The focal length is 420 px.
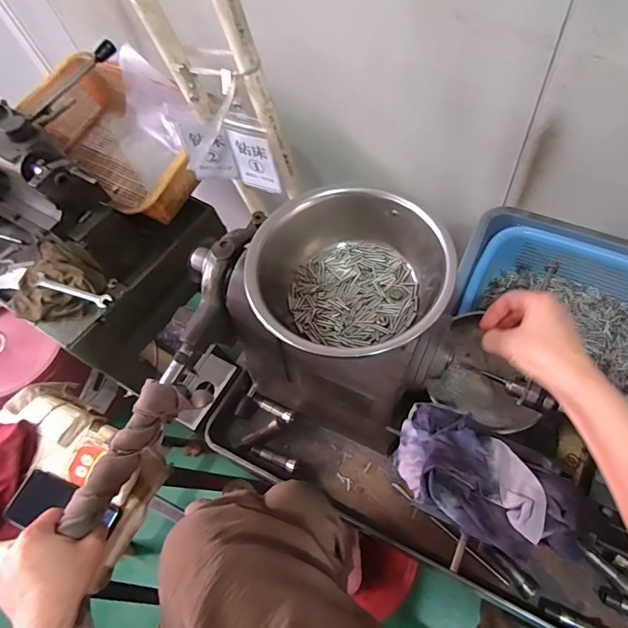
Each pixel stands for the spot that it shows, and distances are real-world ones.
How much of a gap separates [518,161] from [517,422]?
48.0 centimetres

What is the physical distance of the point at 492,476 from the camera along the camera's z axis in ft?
1.184

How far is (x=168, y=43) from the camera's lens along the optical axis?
0.501 m

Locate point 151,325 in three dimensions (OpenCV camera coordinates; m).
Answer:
(-0.319, 0.026, 0.890)

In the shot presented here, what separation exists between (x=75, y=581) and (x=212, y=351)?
14.62 inches

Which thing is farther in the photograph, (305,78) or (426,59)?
(305,78)

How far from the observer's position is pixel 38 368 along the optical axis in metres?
1.180

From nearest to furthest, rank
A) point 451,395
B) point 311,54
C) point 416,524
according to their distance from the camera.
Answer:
point 451,395
point 416,524
point 311,54

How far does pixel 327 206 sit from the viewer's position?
412mm

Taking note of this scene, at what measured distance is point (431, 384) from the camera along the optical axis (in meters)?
0.478

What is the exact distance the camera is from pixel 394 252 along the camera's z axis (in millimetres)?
435

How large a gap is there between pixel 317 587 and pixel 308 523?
0.297 feet

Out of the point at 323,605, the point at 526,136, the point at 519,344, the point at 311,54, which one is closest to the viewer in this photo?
the point at 519,344

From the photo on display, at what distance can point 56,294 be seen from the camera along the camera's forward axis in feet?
2.617

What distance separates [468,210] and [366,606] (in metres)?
0.814

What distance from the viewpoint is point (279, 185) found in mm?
614

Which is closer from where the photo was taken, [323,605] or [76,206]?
[323,605]

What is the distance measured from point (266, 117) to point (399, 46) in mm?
328

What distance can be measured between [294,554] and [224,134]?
0.505 metres

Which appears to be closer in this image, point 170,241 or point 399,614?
point 170,241

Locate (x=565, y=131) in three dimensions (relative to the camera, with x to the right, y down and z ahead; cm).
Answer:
(38.5, -27.9, 61.6)

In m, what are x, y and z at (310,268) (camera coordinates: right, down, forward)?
(-0.001, -0.046, 0.442)

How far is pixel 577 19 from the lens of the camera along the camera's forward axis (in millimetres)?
500
